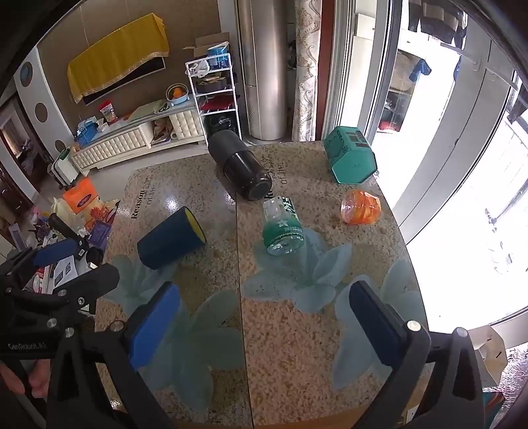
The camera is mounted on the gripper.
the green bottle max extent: 9.2 centimeters
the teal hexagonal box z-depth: 33.8 centimeters
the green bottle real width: 5.6 centimeters
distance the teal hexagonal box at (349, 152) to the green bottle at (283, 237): 20.7 centimeters
